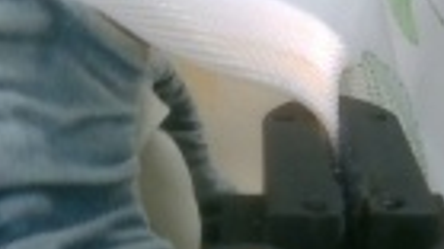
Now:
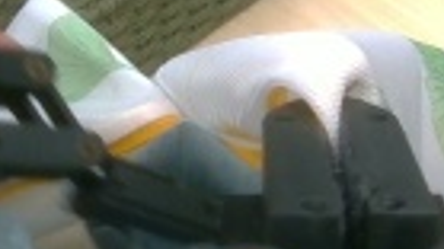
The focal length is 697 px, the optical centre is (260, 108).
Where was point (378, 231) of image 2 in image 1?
on the gripper
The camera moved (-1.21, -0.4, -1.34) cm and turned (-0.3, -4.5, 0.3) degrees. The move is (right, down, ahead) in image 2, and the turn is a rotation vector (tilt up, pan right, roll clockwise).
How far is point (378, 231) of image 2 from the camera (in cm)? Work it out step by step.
Same point in image 1: it moves with the camera, so can't triangulate
Depth by eye ~ 7.9 cm
